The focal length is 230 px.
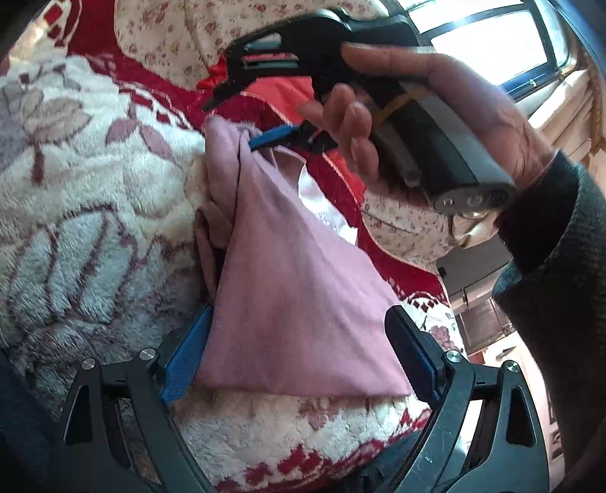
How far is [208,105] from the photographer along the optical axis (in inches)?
6.24

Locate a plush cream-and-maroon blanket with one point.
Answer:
(94,189)

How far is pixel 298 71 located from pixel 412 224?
2.359ft

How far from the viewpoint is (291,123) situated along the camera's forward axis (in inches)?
12.62

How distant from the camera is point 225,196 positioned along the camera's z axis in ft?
0.494

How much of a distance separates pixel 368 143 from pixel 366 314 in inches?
8.92

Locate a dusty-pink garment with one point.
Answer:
(295, 273)

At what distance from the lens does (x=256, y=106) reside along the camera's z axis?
266mm

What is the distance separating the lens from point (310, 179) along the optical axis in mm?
322

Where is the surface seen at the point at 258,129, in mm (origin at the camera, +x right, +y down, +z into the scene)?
(-52, -147, 256)

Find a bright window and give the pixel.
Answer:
[492,45]

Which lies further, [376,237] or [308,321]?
[376,237]

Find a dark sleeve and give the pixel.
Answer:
[548,247]

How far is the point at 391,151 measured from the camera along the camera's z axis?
0.091 meters

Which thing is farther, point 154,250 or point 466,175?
point 154,250

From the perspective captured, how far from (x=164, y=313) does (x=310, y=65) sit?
6.88 inches

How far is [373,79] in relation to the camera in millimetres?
107

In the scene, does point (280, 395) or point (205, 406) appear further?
point (280, 395)

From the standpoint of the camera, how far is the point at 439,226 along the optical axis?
2.692 ft

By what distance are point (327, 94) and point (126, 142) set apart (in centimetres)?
15.2

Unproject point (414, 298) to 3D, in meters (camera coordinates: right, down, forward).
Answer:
(0.337, 0.147, 0.621)
